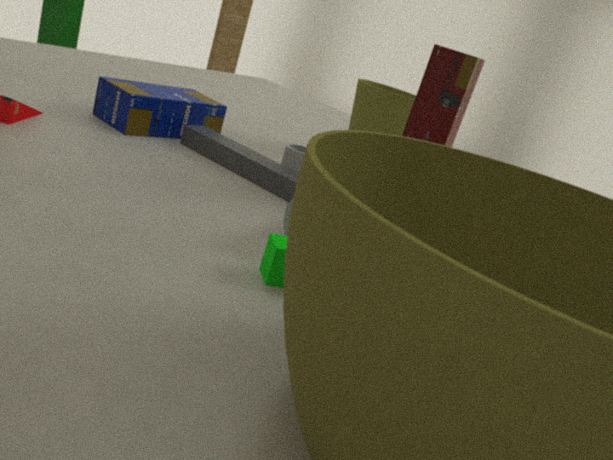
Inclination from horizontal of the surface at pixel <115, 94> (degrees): 90 deg
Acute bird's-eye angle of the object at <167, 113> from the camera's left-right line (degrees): 46 deg
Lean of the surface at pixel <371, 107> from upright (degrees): 7 deg
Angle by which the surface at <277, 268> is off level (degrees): 90 deg
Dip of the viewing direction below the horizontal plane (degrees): 19 deg
